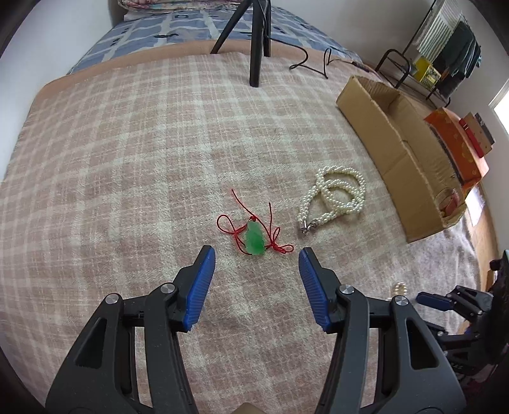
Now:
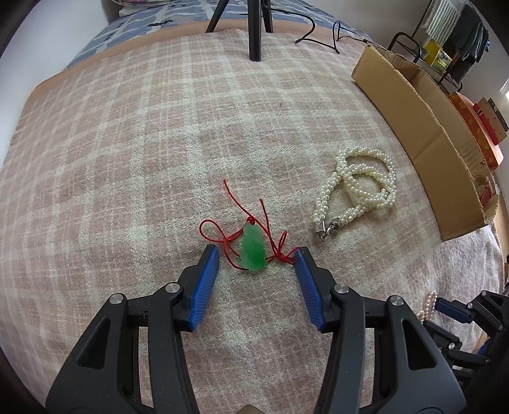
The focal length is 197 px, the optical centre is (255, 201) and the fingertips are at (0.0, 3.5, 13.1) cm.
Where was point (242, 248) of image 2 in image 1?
[246, 239]
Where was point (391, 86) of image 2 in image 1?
[367, 115]
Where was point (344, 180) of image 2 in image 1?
[321, 192]
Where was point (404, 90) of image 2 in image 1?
[377, 119]
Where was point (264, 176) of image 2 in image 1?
[261, 187]
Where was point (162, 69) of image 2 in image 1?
[174, 88]
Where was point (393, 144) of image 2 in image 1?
[365, 162]
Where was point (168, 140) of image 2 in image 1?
[186, 155]
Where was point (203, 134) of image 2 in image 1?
[214, 152]
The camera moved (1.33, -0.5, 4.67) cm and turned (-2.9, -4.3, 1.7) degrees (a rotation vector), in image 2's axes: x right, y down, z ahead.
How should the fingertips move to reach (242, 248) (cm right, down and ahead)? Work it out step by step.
In image 1: (246, 239)
Lens distortion: small
With the camera's turn undone = (246, 239) rotated by (2.9, 4.3, -1.7) degrees = (262, 229)
Shift in x = 262 - 242 = 20 px
Pixels from centre = 262 - 255 = 7 px
Depth = (focal length * move right - pixels from centre * move ahead) / shift = (197 * 1.33 - 7 * 4.67) / 20 = (262.01 - 32.69) / 20 = 229.32 / 20 = 11.5 cm
Right of the camera = (x - centre x) * depth / focal length = (242 - 255) * 11.5 / 197 = -0.8 cm
Down from the camera = (y - centre y) * depth / focal length = (248 - 201) * 11.5 / 197 = 2.7 cm
From the fingertips = (right, down, depth) - fingertips = (-0.8, 2.7, 11.5) - (0.0, 3.5, 13.1) = (-0.8, -0.8, -1.6) cm
Between the fingers? maybe
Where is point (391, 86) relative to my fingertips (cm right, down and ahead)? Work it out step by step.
In image 1: (367, 115)
Lens distortion: too large to triangulate
Depth by eye ≈ 15.5 cm
Right of the camera ≈ 15.5 cm
Down from the camera ≈ -13.0 cm
From the fingertips = (right, down, depth) - fingertips = (15.5, -13.0, 15.5) - (0.0, 3.5, 13.1) = (15.5, -16.5, 2.4) cm
Between the fingers? no
